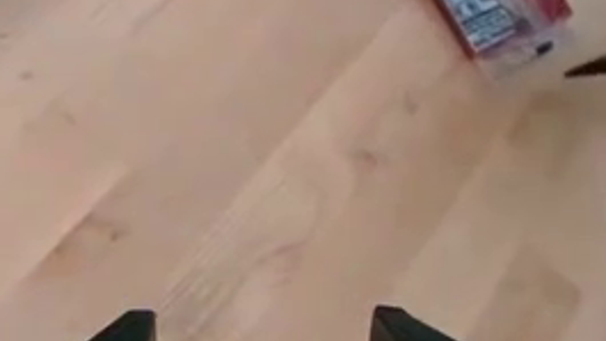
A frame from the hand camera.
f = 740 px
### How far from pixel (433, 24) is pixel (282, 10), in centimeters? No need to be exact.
My estimate is 10 centimeters.

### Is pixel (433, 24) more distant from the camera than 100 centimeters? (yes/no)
no

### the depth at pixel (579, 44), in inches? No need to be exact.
Roughly 21 inches.

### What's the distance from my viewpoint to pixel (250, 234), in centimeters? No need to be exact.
Its depth is about 36 centimeters.

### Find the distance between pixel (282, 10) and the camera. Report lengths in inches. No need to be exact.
The camera is 17 inches from pixel (282, 10).

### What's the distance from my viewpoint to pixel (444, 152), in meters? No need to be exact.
0.44 meters from the camera.

